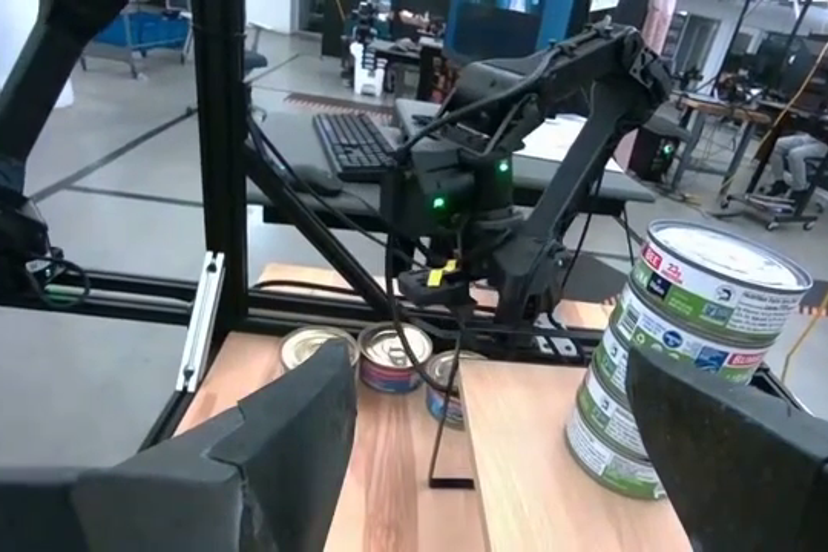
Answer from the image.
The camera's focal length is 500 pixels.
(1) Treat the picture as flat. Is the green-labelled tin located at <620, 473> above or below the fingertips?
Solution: Below.
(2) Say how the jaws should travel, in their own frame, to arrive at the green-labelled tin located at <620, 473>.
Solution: Right by 3.7 in, down by 6.5 in, forward by 5.9 in.
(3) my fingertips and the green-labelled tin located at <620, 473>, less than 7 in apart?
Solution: No.
